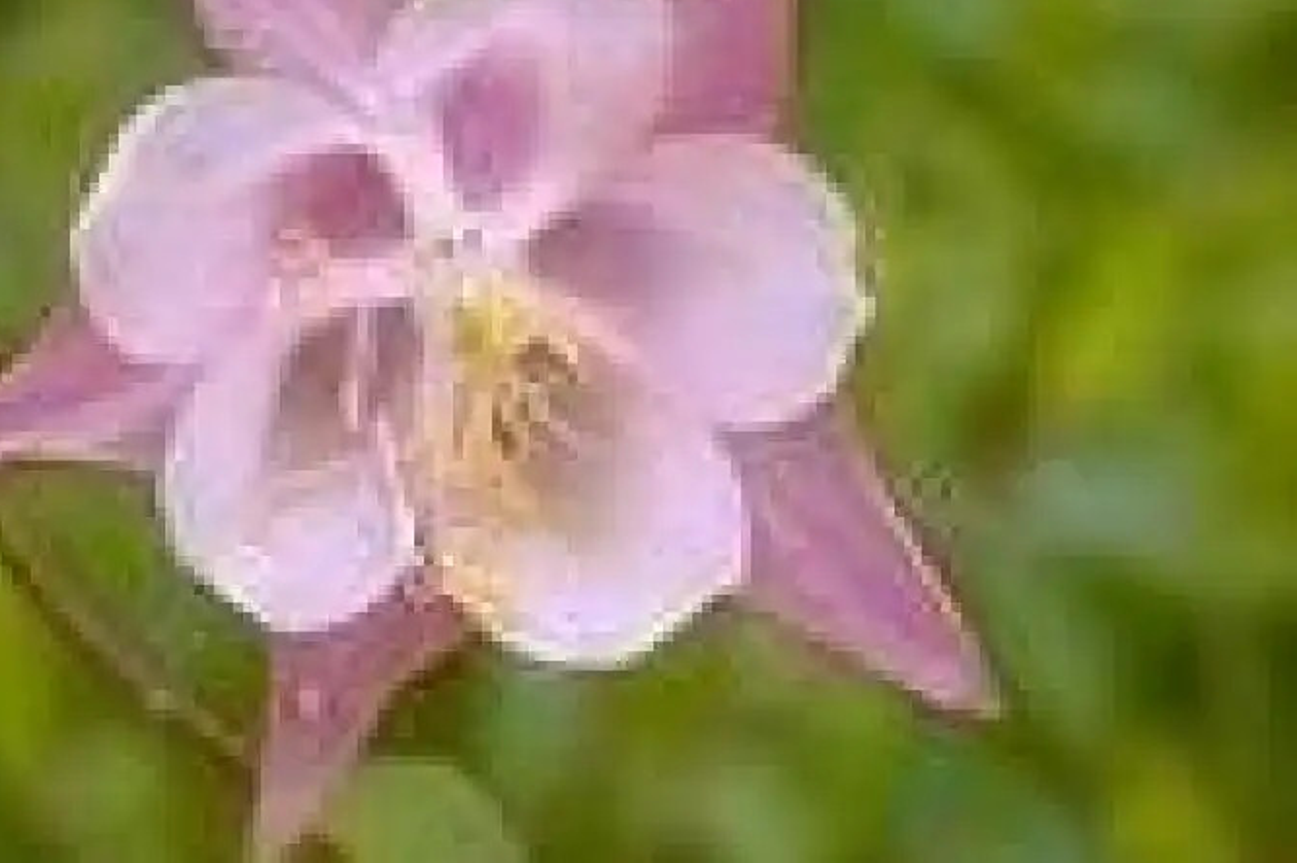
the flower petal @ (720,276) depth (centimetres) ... 43.0
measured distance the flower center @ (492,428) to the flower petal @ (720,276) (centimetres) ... 1.5
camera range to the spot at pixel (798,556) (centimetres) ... 42.8
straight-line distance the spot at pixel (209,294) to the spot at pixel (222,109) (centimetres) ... 0.9
